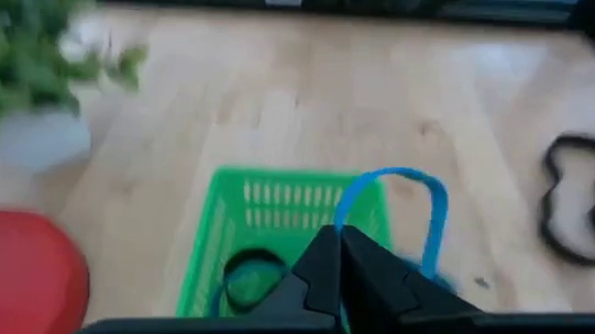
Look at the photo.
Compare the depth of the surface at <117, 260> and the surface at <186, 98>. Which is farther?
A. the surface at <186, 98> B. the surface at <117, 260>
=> A
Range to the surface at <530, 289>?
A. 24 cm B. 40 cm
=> A
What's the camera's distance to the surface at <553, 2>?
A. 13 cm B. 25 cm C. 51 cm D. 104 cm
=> C
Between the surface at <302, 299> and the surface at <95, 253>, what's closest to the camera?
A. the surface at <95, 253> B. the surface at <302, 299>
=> B
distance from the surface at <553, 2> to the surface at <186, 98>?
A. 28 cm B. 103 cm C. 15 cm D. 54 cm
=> D
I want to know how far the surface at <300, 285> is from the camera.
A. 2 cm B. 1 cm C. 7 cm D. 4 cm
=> C
